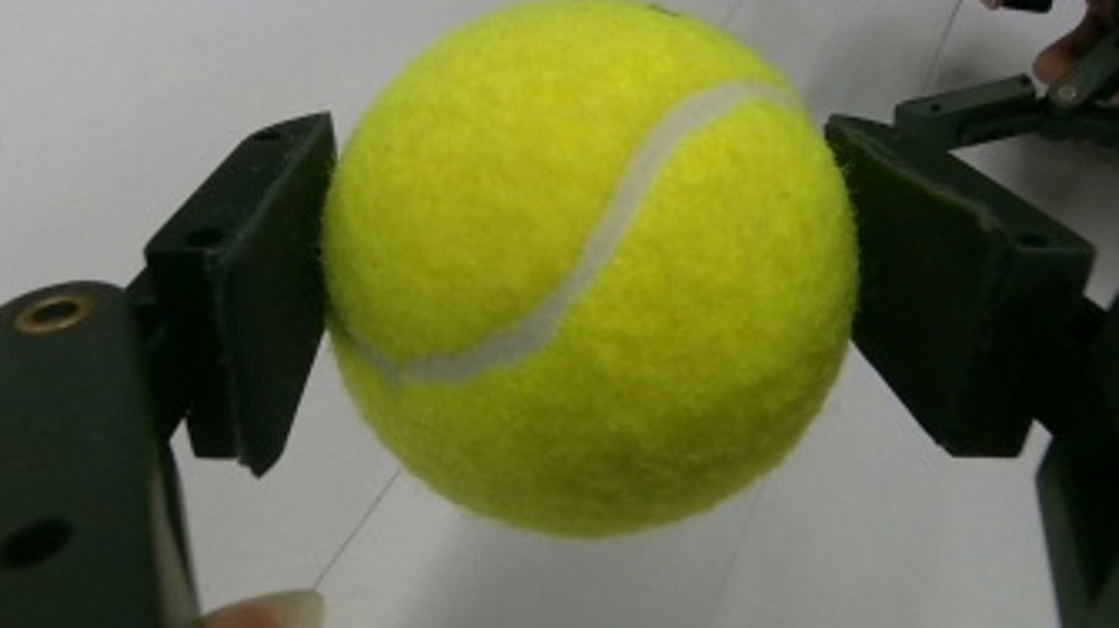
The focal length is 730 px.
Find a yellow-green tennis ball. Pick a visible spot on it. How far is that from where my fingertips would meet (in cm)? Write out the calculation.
Where the fingertips would meet: pixel (562, 196), depth ≈ 10.8 cm
Yellow-green tennis ball: pixel (592, 235), depth ≈ 7.5 cm
Forward = object depth - fingertip depth = 7.5 - 10.8 = -3.3 cm
Right of the fingertips ≈ 0.2 cm
Down from the fingertips ≈ 0.5 cm
Total distance = √(forward² + right² + down²) = √((-3.3)² + 0.2² + 0.5²) = 3.3 cm
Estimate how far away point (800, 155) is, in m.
0.083
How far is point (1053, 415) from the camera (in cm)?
7.6
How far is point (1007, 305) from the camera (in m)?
0.076
